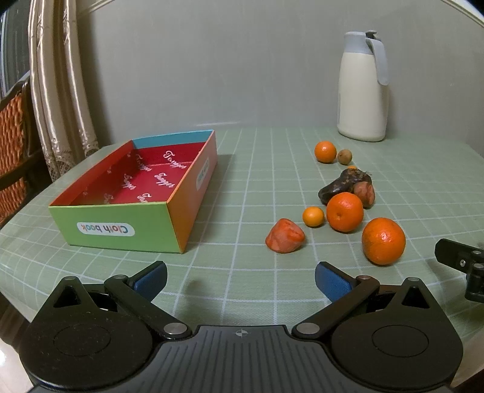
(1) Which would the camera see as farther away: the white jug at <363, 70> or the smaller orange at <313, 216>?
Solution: the white jug
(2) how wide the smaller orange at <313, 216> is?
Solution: 0.9 inches
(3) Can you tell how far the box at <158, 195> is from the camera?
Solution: 12.3 inches
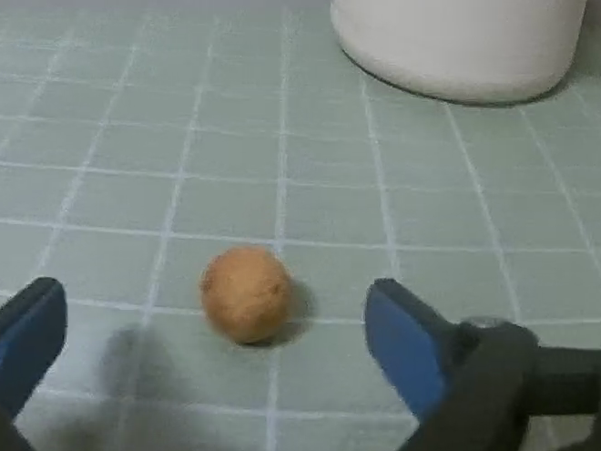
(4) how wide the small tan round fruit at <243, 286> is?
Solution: 0.9 inches
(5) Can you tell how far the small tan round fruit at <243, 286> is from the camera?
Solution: 6.9 inches
